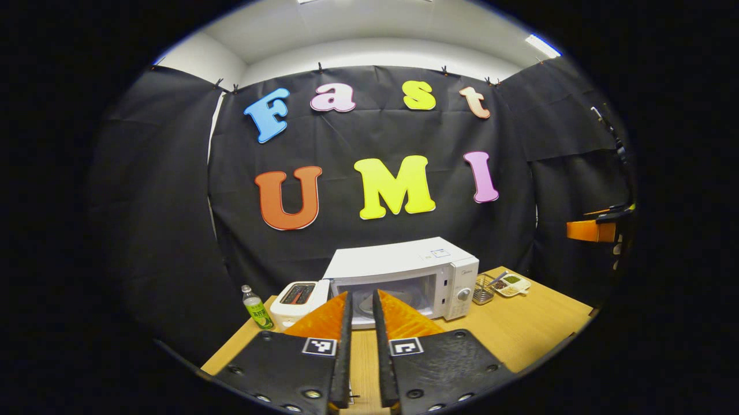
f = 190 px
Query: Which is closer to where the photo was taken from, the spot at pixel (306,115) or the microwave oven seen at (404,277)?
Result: microwave oven seen at (404,277)
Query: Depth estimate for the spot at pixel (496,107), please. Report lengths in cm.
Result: 71.9
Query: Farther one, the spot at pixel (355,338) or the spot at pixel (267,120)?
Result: spot at pixel (267,120)
